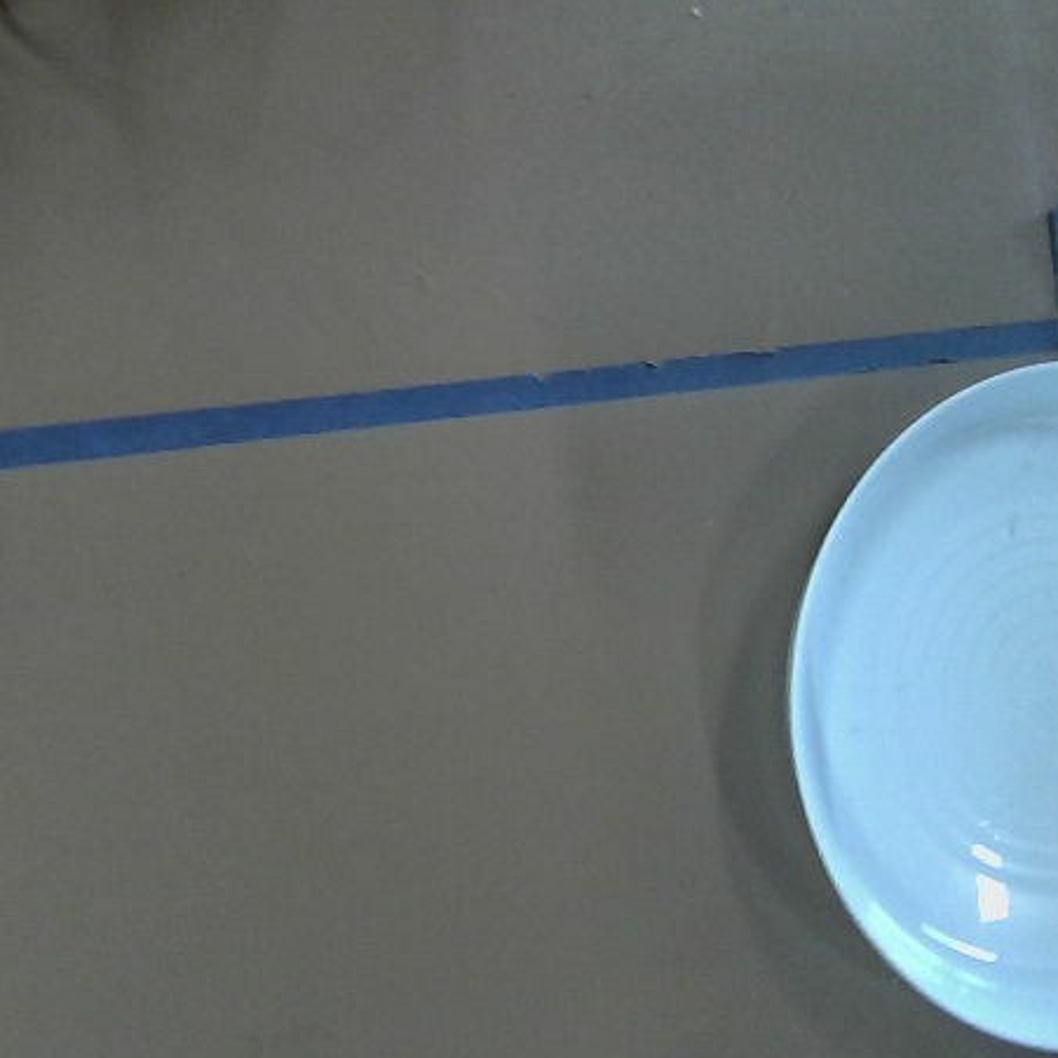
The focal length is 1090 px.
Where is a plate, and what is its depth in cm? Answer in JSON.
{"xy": [1016, 648], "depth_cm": 31.2}
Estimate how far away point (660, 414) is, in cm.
29.9
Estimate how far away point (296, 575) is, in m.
0.28
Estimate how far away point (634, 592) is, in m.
0.29
